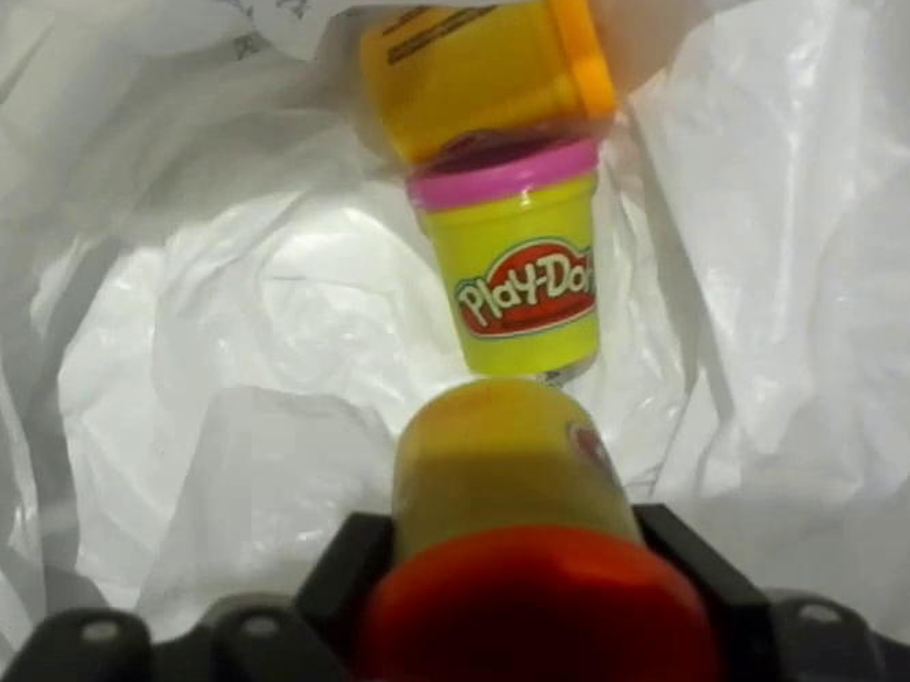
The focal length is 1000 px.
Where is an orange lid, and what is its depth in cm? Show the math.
Pixel: (532, 628)
Edges: (358, 649), (716, 658)
Size in pixels = √((716 - 358)² + (658 - 649)²) = 358 px
Actual size ≈ 4.7 cm
Distance = focal length × actual size / size in pixels = 1000 × 4.7 / 358 = 13.1 cm
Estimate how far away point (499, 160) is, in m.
0.248
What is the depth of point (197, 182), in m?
0.302
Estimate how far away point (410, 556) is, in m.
0.139
